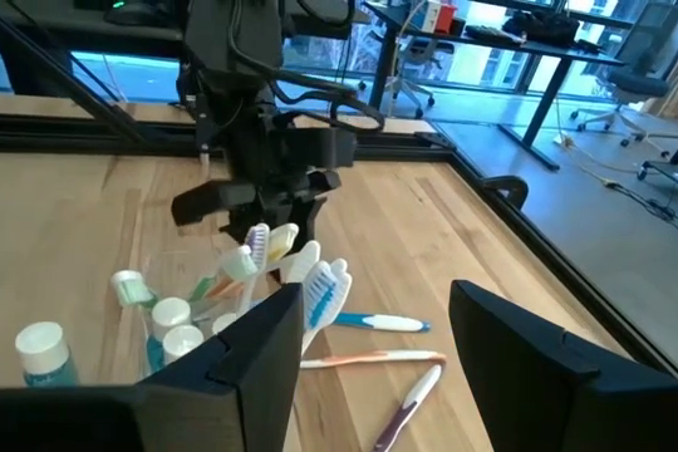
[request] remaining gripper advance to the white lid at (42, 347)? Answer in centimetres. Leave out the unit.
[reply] 8.7
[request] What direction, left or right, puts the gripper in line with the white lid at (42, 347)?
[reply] left
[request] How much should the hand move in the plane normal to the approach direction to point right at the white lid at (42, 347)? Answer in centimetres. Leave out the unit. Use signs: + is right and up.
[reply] -17.8, -8.5
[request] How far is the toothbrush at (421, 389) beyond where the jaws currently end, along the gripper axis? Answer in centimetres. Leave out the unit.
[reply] 17.7
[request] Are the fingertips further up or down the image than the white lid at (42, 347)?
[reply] Up.
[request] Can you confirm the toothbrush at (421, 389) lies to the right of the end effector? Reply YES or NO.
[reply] YES.
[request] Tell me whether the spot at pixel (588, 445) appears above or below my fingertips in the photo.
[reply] Below.
